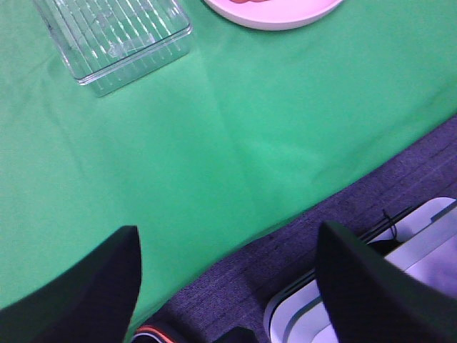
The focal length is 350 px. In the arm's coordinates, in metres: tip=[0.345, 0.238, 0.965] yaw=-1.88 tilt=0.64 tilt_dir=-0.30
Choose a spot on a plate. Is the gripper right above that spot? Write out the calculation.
Plate: at (267, 14)
Going straight down, the gripper lands at: (223, 253)
Gap right in the picture ≈ 0.047 m
Gap up in the picture ≈ 0.261 m
Picture right, in the arm's axes = (cos(yaw), sin(yaw)) = (cos(-1.88), sin(-1.88)) = (-0.304, -0.953)
Picture up, in the arm's axes = (-sin(yaw), cos(yaw)) = (0.953, -0.304)
Move = gap right × picture right + gap up × picture up = 0.047 × (-0.304, -0.953) + 0.261 × (0.953, -0.304) = (0.234, -0.124) m
New position = tip + move = (0.345, 0.238) + (0.234, -0.124) = (0.579, 0.114) m
Length of the move = √(0.234² + (-0.124)²) = 0.265 m
Lined up (within 0.02 m)? 0.265 ≥ 0.02, so no
